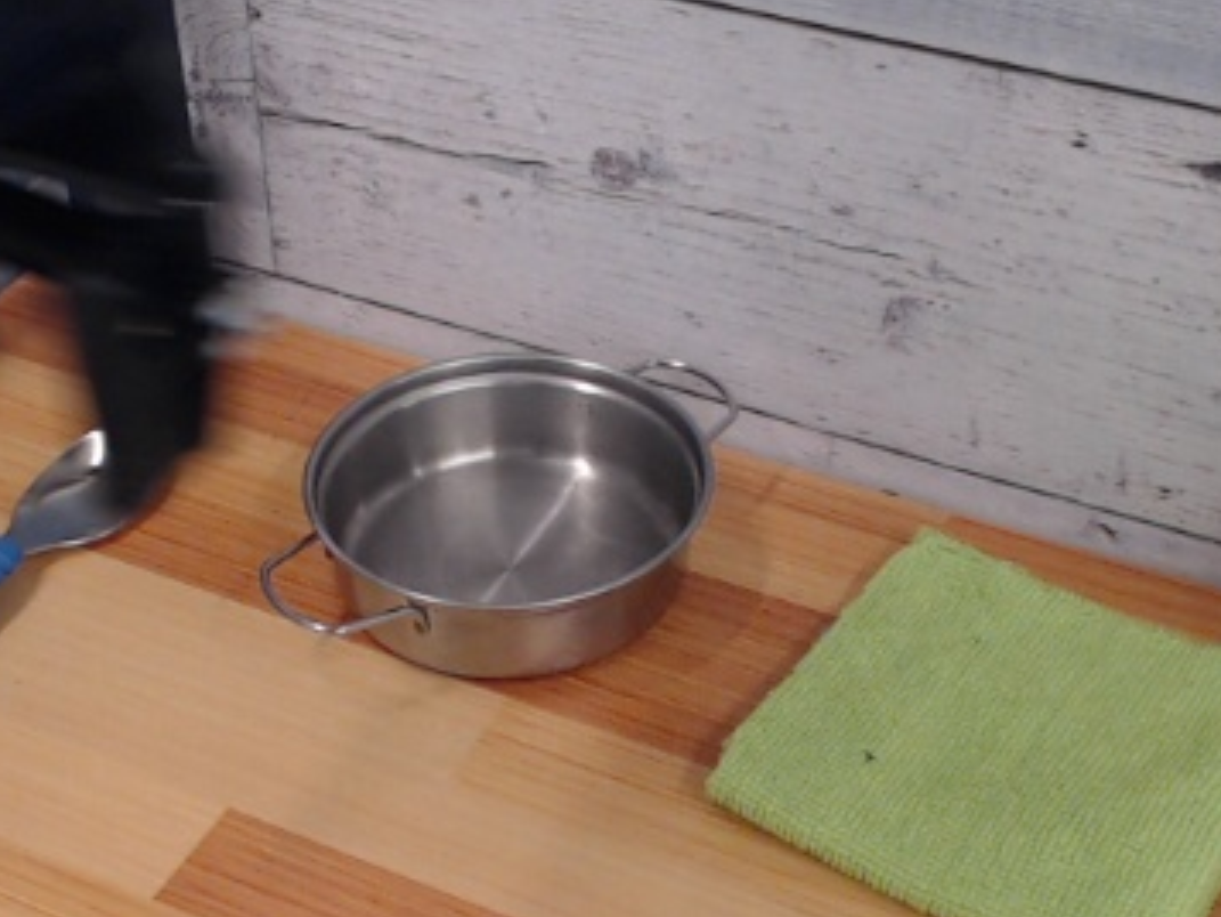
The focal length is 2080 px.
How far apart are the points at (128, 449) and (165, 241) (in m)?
0.038
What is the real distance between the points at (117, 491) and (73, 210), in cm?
4.6
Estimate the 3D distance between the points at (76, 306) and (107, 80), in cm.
3.7
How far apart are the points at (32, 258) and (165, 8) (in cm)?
4.5
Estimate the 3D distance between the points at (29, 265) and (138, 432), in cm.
3.3
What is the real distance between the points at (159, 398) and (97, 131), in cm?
4.1
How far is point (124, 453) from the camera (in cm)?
33.9
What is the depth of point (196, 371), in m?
0.351
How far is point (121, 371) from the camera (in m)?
0.324
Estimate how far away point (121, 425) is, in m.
0.334
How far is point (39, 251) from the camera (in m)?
0.333
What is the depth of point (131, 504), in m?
0.349
